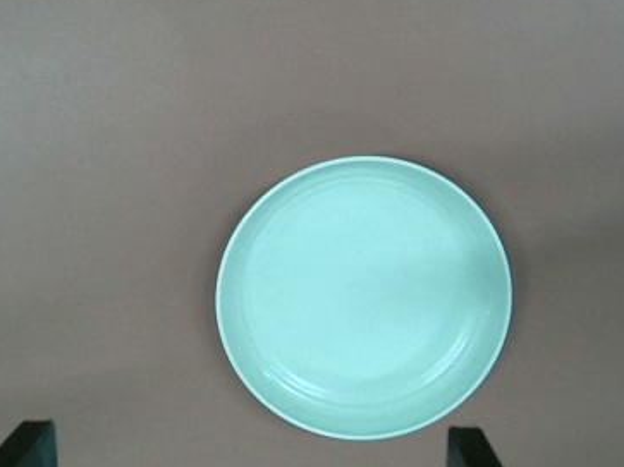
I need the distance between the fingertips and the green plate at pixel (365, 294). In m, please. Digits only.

0.305

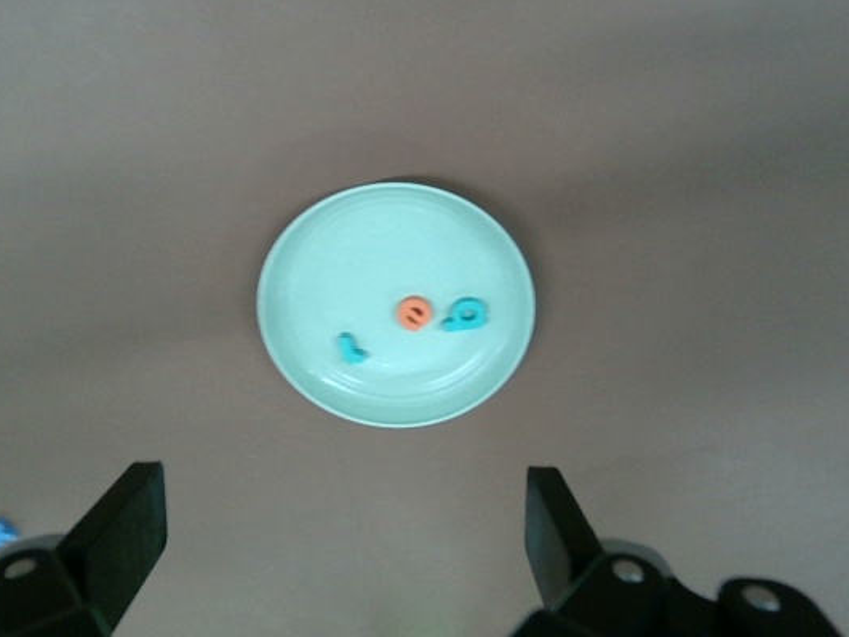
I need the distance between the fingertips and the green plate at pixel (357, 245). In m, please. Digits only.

0.291

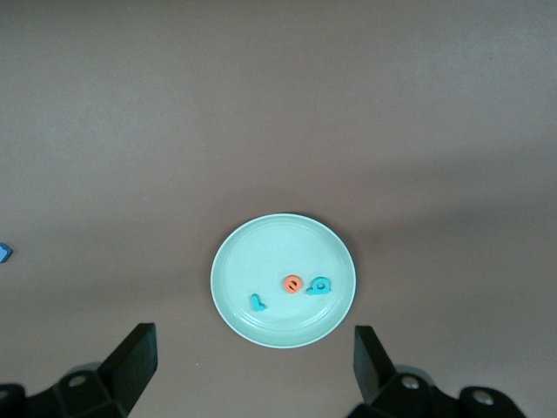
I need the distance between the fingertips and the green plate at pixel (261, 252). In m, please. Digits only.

0.306

